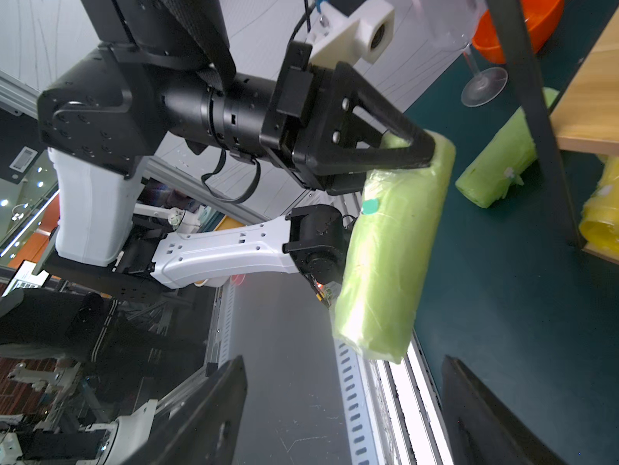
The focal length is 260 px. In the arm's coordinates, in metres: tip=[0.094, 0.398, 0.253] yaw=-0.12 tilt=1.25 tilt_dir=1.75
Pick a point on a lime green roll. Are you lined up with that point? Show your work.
Lime green roll: at (392, 249)
Where the gripper would land if lowered straight down: (509, 423)
Gap right in the image ≈ 0.010 m (as if seen from straight overhead; perspective puts the point's pixel left of the landing spot)
Gap up in the image ≈ 0.068 m
Image right, in the arm's axes = (cos(yaw), sin(yaw)) = (cos(-0.12), sin(-0.12)) = (0.993, -0.120)
Image up, in the arm's axes = (-sin(yaw), cos(yaw)) = (0.120, 0.993)
Move = gap right * image right + gap up * image up = 0.010 * (0.993, -0.120) + 0.068 * (0.120, 0.993) = (0.018, 0.066) m
Goal = tip + move = (0.094, 0.398) + (0.018, 0.066) = (0.112, 0.464) m
Distance to move = sqrt(0.018^2 + 0.066^2) = 0.068 m
Lined up (within 0.02 m)? 0.068 >= 0.02, so no
